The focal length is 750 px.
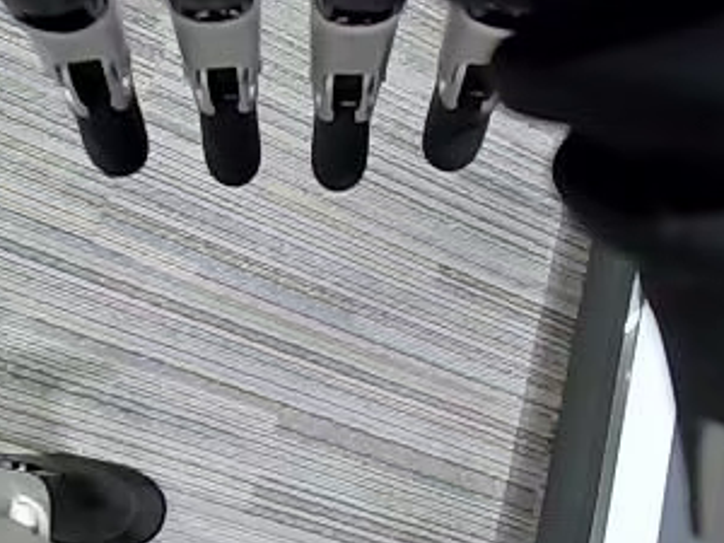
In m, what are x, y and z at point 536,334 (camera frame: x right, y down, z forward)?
(0.168, 0.061, 0.728)

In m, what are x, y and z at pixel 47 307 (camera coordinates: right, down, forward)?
(-0.238, 0.027, 0.560)

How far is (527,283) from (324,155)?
23.03 inches

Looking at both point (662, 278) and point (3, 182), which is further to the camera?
point (3, 182)

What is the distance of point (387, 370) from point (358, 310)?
59 mm

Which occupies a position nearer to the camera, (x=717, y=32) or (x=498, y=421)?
(x=717, y=32)

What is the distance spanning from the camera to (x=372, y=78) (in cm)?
15.1

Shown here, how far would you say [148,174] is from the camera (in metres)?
0.62

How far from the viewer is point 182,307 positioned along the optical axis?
60.0 cm

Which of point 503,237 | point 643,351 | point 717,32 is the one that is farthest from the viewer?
point 503,237

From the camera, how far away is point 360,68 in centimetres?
14.4

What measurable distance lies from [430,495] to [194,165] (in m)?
0.35

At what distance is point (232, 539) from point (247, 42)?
49.6cm

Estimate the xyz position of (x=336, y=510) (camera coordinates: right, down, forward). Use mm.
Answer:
(-21, 200, 612)

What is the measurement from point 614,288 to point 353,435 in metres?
0.26

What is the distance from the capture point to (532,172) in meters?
0.77

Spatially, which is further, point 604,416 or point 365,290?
point 365,290

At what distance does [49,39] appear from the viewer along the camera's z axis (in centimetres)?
12.2

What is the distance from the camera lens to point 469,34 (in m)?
0.12

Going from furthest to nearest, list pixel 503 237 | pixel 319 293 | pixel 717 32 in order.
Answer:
pixel 503 237, pixel 319 293, pixel 717 32

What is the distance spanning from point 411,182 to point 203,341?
0.25 m

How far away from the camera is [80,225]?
58.6 cm

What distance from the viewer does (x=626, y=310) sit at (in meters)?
0.61
